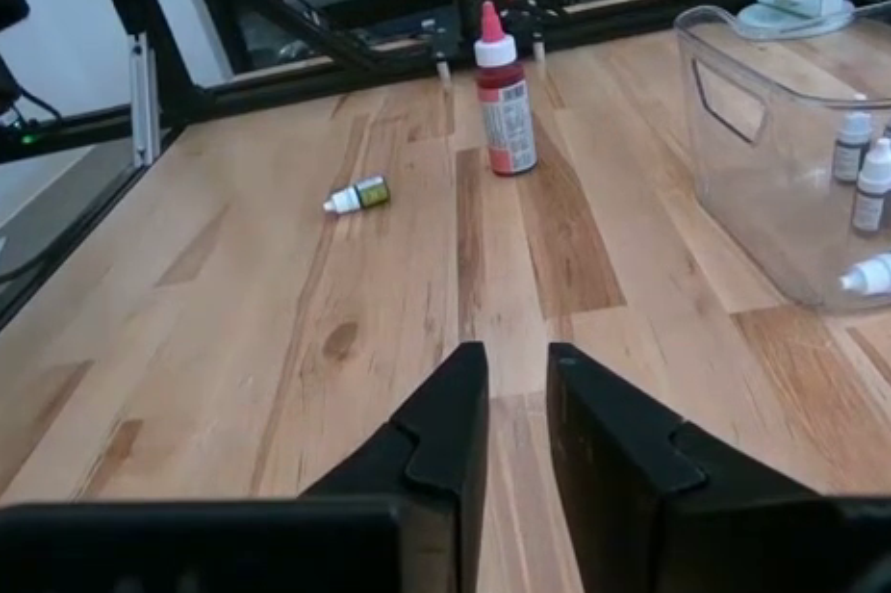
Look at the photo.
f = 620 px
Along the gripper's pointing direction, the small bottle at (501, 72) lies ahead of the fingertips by 0.349 m.
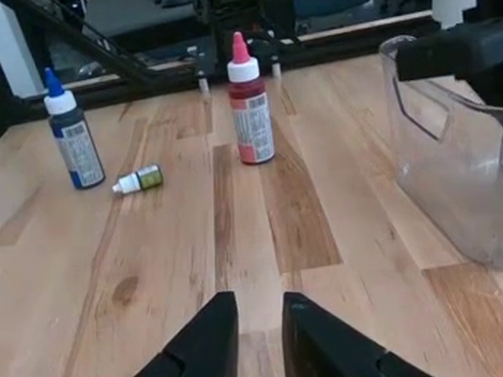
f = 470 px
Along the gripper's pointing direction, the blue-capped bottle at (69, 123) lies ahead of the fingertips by 0.369 m.
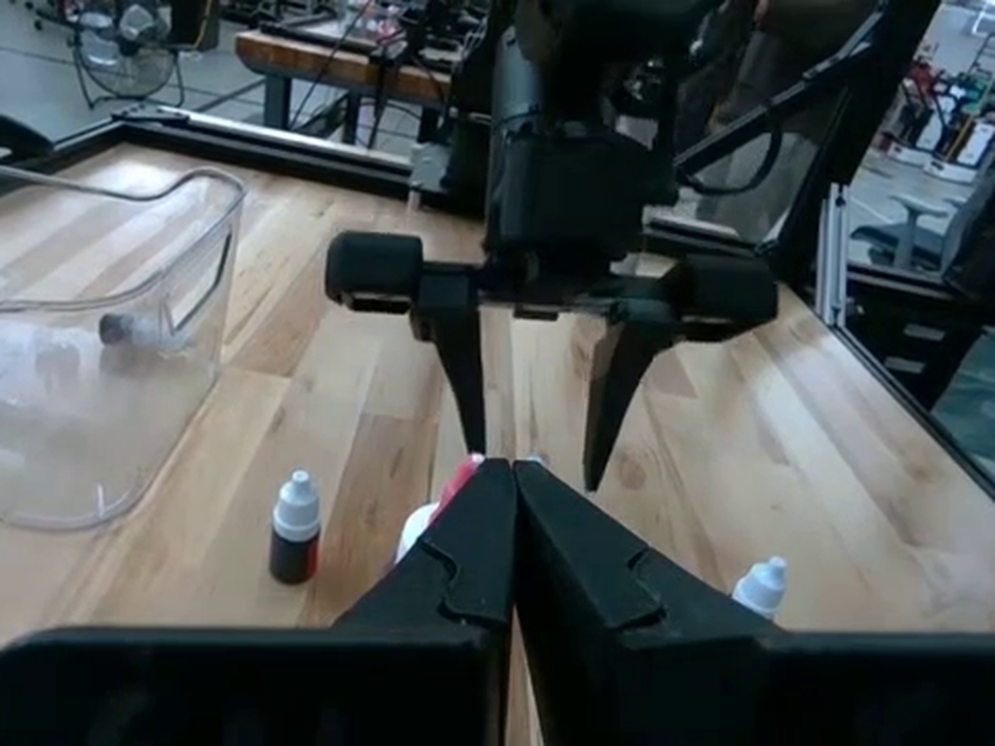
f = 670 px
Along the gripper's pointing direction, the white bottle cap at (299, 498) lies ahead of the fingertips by 0.127 m.
